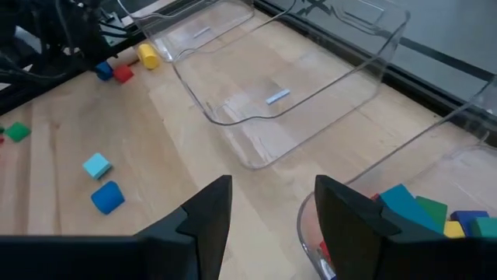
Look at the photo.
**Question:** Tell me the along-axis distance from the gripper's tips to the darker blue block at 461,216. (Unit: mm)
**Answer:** 92 mm

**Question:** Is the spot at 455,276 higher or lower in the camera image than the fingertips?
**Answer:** Lower

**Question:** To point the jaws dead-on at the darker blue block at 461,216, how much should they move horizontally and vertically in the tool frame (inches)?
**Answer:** Right by 7.0 in and down by 3.4 in

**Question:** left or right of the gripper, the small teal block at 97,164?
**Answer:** Left

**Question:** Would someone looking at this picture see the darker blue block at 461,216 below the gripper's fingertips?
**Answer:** Yes

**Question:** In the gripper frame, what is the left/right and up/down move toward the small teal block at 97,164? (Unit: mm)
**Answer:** Left by 242 mm and down by 108 mm

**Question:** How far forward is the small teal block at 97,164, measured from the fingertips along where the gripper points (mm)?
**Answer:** 244 mm

